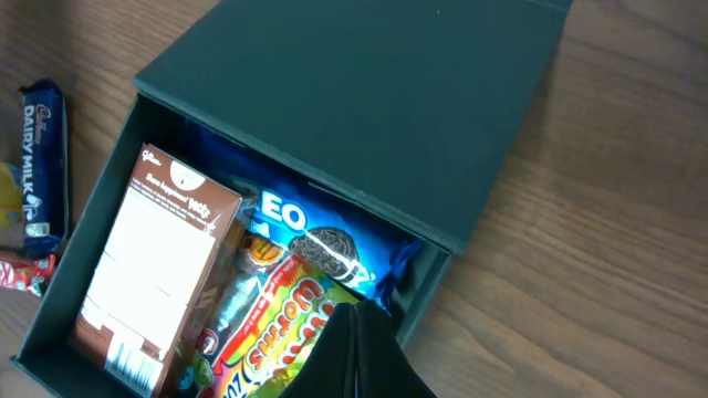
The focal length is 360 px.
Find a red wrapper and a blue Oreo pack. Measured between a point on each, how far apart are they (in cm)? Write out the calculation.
Red wrapper: pixel (25, 274), depth ≈ 28.6 cm
Blue Oreo pack: pixel (362, 250), depth ≈ 20.5 cm
Difference across the image ≈ 27.0 cm
Depth difference = 28.6 − 20.5 = 8.1 cm
Distance = √(difference across the image² + depth difference²) = √(27.0² + 8.1²) = 28.2 cm
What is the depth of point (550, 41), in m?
0.218
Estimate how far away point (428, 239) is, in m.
0.164
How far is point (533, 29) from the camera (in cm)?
22.3
